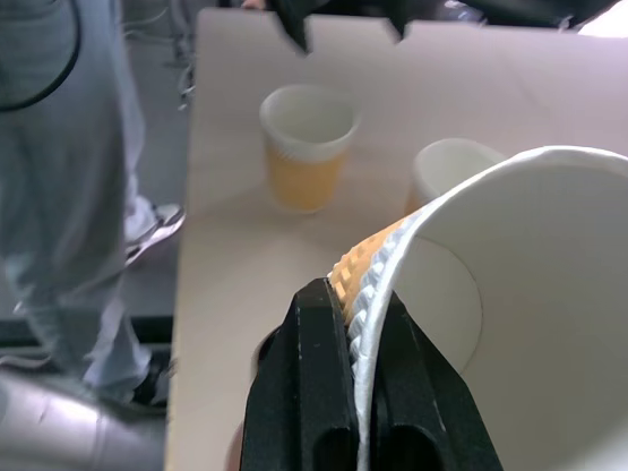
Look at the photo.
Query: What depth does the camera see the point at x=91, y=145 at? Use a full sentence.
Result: The camera sees the point at x=91, y=145 at a depth of 0.524m.
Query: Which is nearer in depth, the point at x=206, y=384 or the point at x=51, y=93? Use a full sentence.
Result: For the point at x=206, y=384 versus the point at x=51, y=93, closer to the camera is the point at x=206, y=384.
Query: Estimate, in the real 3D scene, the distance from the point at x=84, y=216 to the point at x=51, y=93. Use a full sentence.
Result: distance from the point at x=84, y=216 to the point at x=51, y=93 is roughly 0.189m
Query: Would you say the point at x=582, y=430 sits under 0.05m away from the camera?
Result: No
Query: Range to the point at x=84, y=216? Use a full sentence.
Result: The z-distance from the camera to the point at x=84, y=216 is 0.590m.
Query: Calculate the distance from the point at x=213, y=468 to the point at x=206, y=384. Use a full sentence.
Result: The estimated distance from the point at x=206, y=384 to the point at x=213, y=468 is 0.050m.
